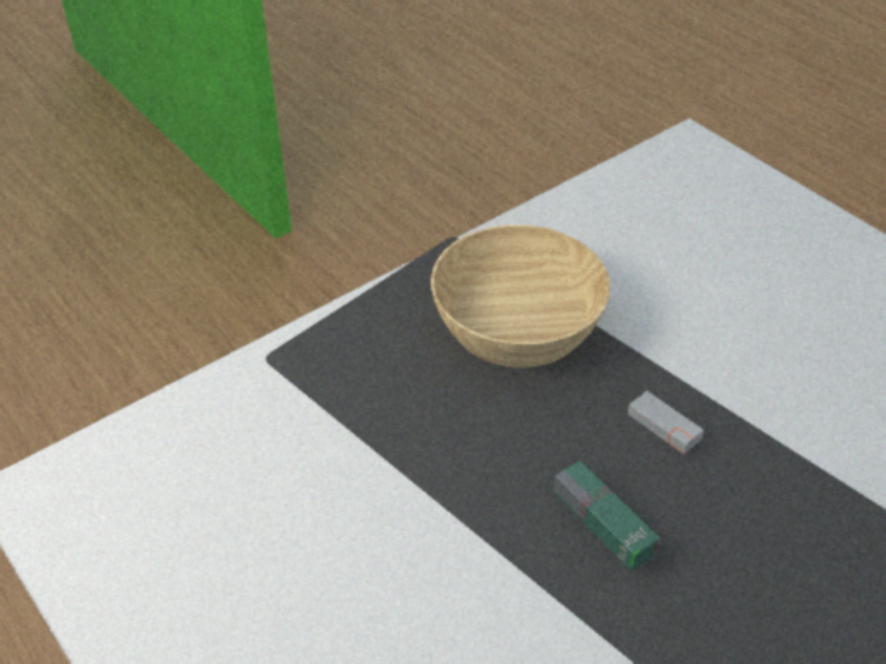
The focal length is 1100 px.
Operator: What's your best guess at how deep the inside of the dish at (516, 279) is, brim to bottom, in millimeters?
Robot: around 38 millimetres
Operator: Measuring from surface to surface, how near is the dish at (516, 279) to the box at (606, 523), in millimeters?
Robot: around 103 millimetres
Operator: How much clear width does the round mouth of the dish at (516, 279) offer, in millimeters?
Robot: around 144 millimetres
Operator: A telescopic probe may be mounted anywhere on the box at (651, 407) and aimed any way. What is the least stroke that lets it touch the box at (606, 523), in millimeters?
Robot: around 75 millimetres
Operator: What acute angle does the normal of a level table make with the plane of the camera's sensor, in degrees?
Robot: around 45°
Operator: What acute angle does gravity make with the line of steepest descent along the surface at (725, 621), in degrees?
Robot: around 90°
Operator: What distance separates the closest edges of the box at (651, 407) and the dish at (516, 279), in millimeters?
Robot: around 66 millimetres
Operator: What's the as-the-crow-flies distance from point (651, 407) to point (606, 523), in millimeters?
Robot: around 126 millimetres
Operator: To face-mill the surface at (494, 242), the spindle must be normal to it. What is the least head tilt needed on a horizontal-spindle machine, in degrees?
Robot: around 17°
